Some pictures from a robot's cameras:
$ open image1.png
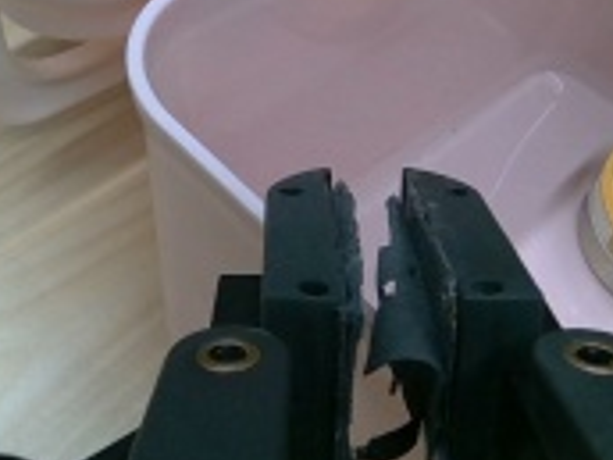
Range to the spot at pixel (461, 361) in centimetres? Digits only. 8.1
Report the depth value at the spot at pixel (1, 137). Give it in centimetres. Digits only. 27.5
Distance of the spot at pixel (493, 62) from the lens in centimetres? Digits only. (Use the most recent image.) 27.9
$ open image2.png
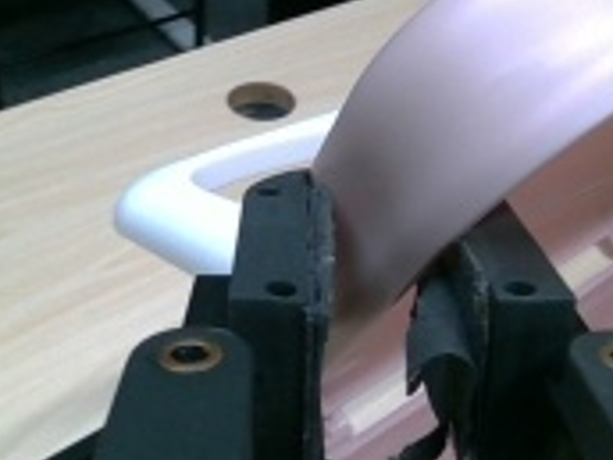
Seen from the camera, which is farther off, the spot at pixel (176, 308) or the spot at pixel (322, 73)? spot at pixel (322, 73)
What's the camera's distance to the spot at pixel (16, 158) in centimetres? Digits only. 48.6
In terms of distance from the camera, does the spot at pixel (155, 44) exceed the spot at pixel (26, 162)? yes
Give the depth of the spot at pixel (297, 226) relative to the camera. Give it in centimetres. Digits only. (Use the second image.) 8.9
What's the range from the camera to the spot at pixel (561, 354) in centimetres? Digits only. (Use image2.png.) 7.6
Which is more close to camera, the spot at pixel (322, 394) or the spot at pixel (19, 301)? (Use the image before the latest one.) spot at pixel (322, 394)
